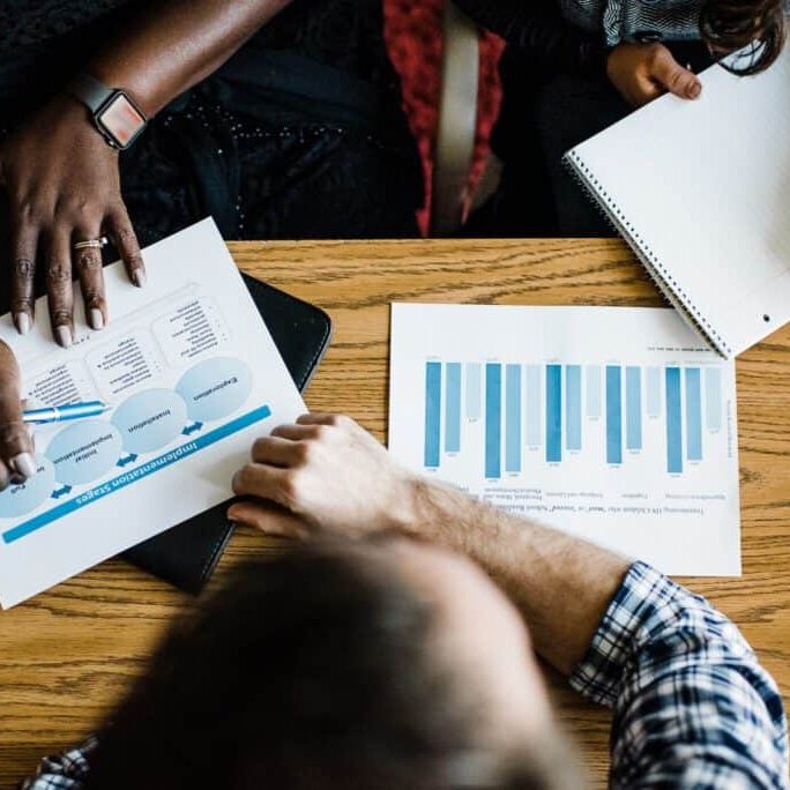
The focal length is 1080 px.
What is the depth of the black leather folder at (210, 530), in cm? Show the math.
Endpoints: (290, 294), (168, 583)
Actual size ≈ 28.5 cm
Size in the image = √((290 − 168)² + (583 − 294)²) = 314 px
Depth = focal length × actual size / size in the image = 1080 × 28.5 / 314 = 98.0 cm
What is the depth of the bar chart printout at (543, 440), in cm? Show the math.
Endpoints: (388, 440), (737, 440)
Actual size ≈ 33.0 cm
Size in the image = 737 − 388 = 349 px
Depth = focal length × actual size / size in the image = 1080 × 33.0 / 349 = 102.1 cm
